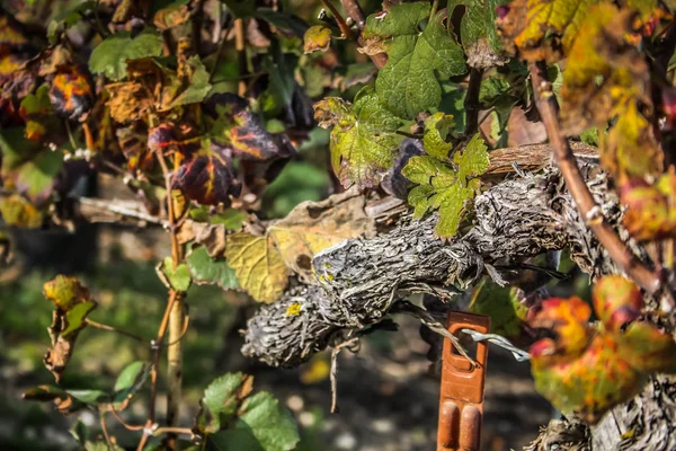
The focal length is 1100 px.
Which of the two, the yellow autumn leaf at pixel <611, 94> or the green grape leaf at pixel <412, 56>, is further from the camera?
The green grape leaf
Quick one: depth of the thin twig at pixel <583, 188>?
~28.7 inches
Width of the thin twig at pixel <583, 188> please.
~0.4 inches
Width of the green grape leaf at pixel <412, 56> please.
~3.3 inches
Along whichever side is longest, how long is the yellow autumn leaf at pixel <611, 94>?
~4.2 inches
